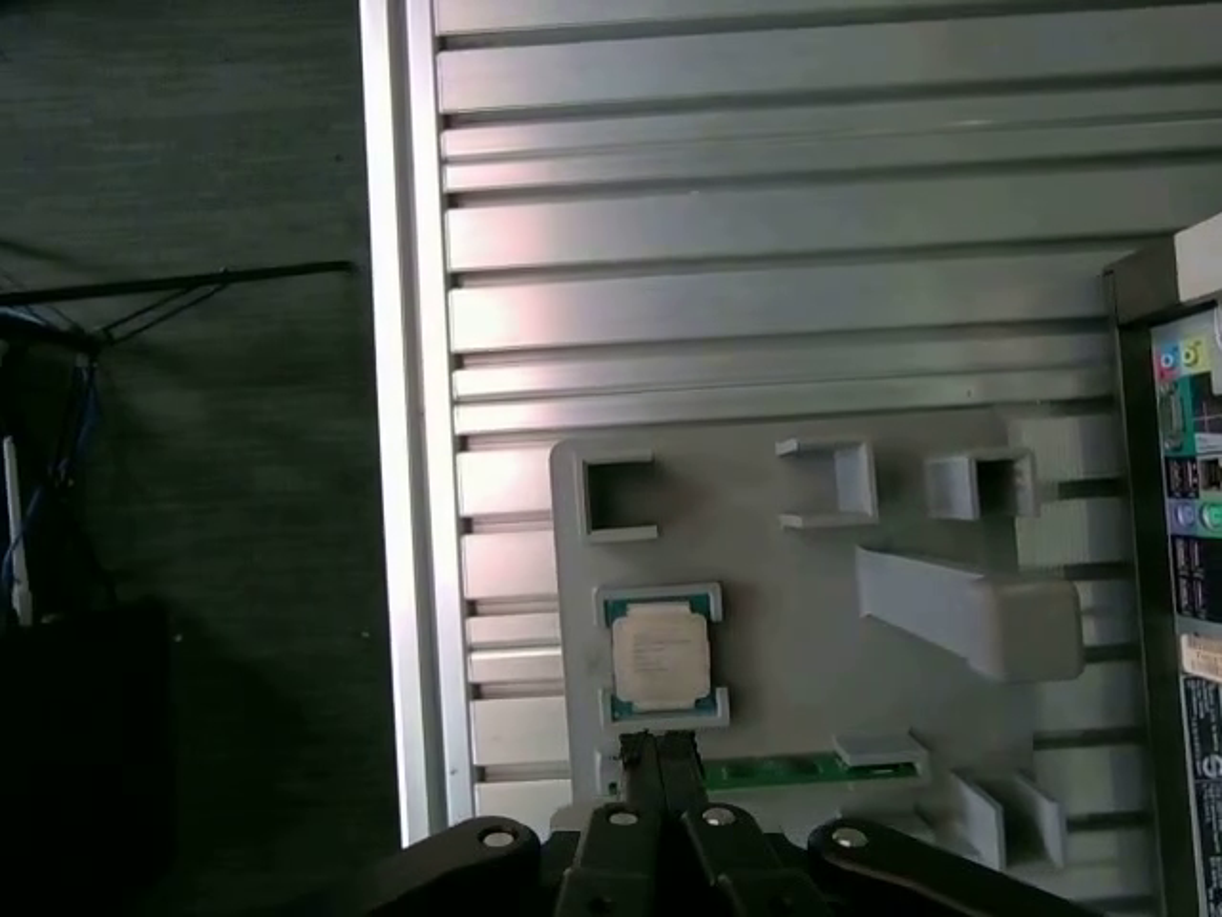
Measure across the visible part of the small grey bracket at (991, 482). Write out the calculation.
Physical span ≈ 4.6 cm
Edge pixels: (927, 487), (1035, 480)
Span in pixels = √((1035 − 927)² + (487 − 480)²) = 108 px
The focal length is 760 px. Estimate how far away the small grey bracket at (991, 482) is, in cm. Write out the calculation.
Depth = focal length × physical span ÷ span in pixels = 760 × 4.6 ÷ 108 = 32.4 cm
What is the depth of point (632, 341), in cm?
36.7
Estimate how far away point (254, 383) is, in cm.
122.4
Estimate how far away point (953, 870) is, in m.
0.10
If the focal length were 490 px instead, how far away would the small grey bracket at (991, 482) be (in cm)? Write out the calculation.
Depth = focal length × physical span ÷ span in pixels = 490 × 4.6 ÷ 108 = 20.9 cm
